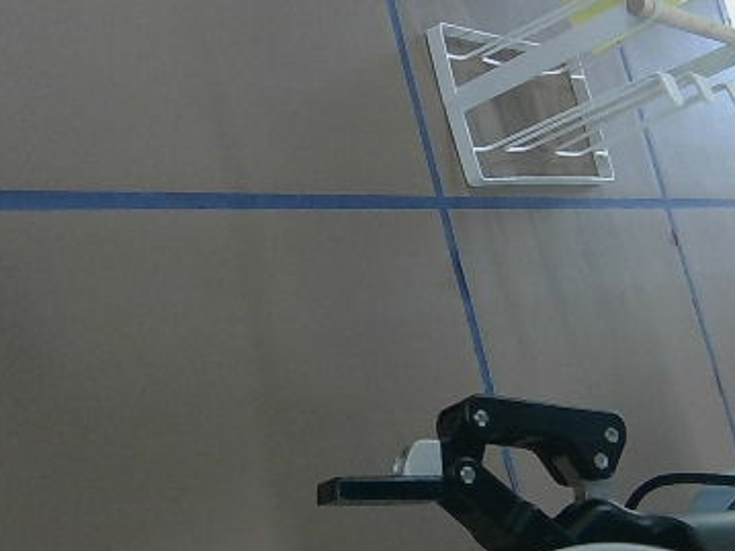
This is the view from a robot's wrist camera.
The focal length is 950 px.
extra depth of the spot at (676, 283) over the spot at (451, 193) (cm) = 25.8
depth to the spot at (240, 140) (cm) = 57.2
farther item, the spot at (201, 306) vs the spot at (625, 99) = spot at (625, 99)
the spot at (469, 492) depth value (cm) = 36.9
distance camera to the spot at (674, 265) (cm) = 99.1
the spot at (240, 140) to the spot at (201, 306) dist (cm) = 11.4
